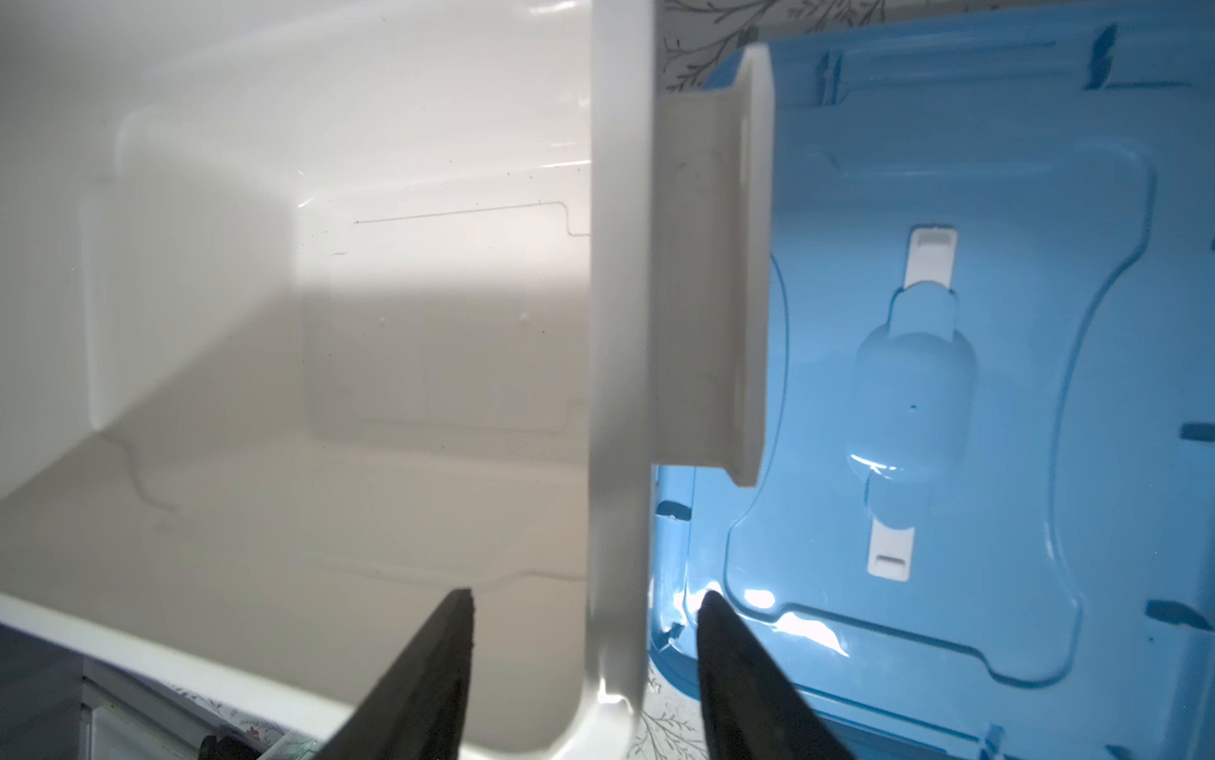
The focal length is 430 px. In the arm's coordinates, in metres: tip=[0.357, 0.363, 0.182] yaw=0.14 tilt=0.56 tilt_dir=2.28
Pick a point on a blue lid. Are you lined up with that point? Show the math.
Blue lid: at (993, 405)
Going straight down, the gripper lands at: (581, 613)
Gap right in the picture: about 0.153 m
Gap up in the picture: about 0.034 m
Picture right, in the arm's axes = (cos(yaw), sin(yaw)) = (cos(0.14), sin(0.14)) = (0.990, 0.140)
Picture up, in the arm's axes = (-sin(yaw), cos(yaw)) = (-0.140, 0.990)
Move = gap right * picture right + gap up * picture up = 0.153 * (0.990, 0.140) + 0.034 * (-0.140, 0.990) = (0.147, 0.055) m
Target = tip + move = (0.357, 0.363) + (0.147, 0.055) = (0.504, 0.418) m
Distance to move = sqrt(0.147^2 + 0.055^2) = 0.157 m
Lined up (within 0.02 m)? 0.157 >= 0.02, so no
